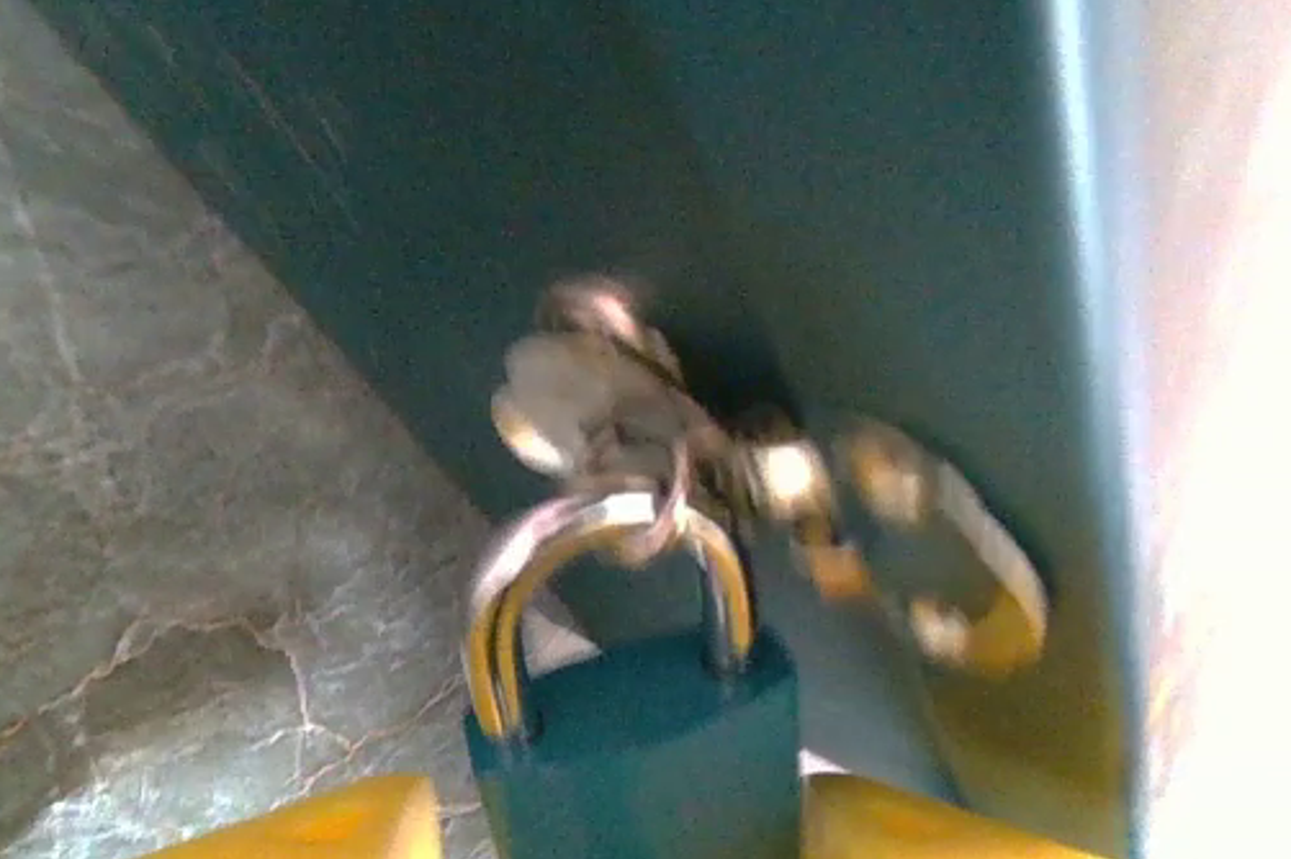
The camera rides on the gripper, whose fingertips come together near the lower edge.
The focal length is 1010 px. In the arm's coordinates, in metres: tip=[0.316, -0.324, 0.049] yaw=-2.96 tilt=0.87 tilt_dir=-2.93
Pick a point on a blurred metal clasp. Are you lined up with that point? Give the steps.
Blurred metal clasp: at (641, 410)
Going straight down, the gripper lands at: (374, 675)
Error right in the picture ≈ -0.007 m, ignoring height (the point only appears right of the landing spot because of the viewpoint)
Error up in the picture ≈ 0.046 m
Picture right, in the arm's axes = (cos(yaw), sin(yaw)) = (cos(-2.96), sin(-2.96)) = (-0.984, -0.181)
Picture up, in the arm's axes = (-sin(yaw), cos(yaw)) = (0.181, -0.984)
Move = error right * picture right + error up * picture up = -0.007 * (-0.984, -0.181) + 0.046 * (0.181, -0.984) = (0.015, -0.044) m
Goal = tip + move = (0.316, -0.324) + (0.015, -0.044) = (0.331, -0.368) m
Distance to move = sqrt(0.015^2 + (-0.044)^2) = 0.046 m
Lined up (within 0.02 m)? 0.046 >= 0.02, so no
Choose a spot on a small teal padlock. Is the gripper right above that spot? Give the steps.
Small teal padlock: at (639, 795)
Going straight down, the gripper lands at: (374, 675)
Error right in the picture ≈ -0.008 m, ignoring height (the point only appears right of the landing spot because of the viewpoint)
Error up in the picture ≈ 0.015 m, ignoring height (the point only appears below the landing spot because of the viewpoint)
Picture right, in the arm's axes = (cos(yaw), sin(yaw)) = (cos(-2.96), sin(-2.96)) = (-0.984, -0.181)
Picture up, in the arm's axes = (-sin(yaw), cos(yaw)) = (0.181, -0.984)
Move = error right * picture right + error up * picture up = -0.008 * (-0.984, -0.181) + 0.015 * (0.181, -0.984) = (0.011, -0.013) m
Goal = tip + move = (0.316, -0.324) + (0.011, -0.013) = (0.327, -0.337) m
Distance to move = sqrt(0.011^2 + (-0.013)^2) = 0.017 m
Lined up (within 0.02 m)? 0.017 < 0.02, so yes
